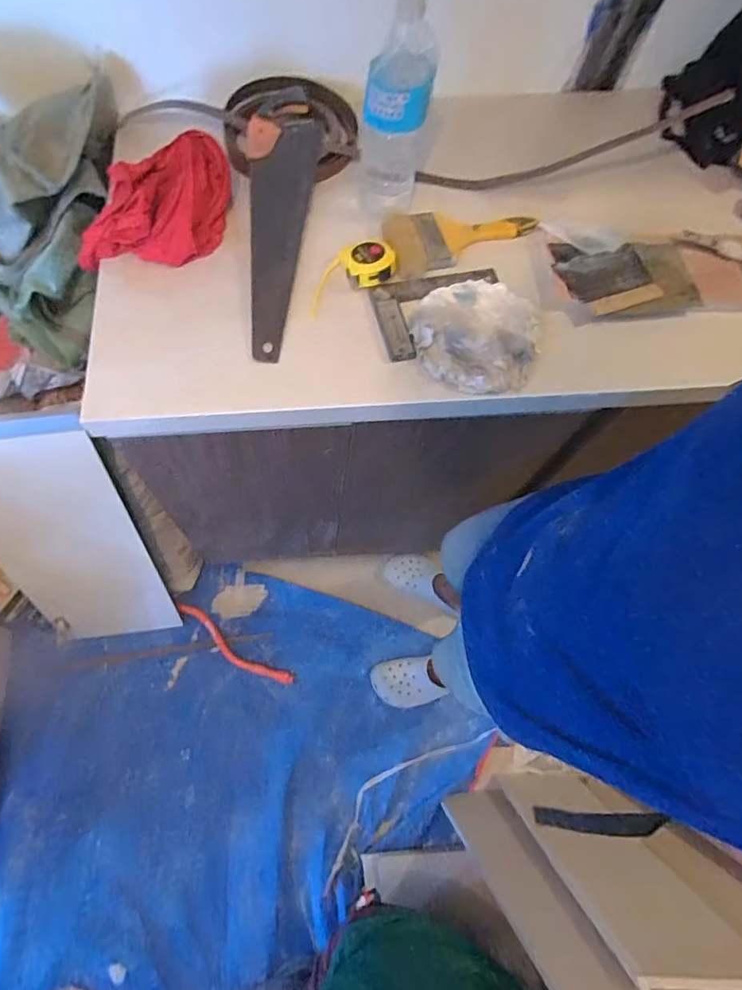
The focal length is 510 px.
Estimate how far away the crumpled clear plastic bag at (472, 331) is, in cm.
67.3
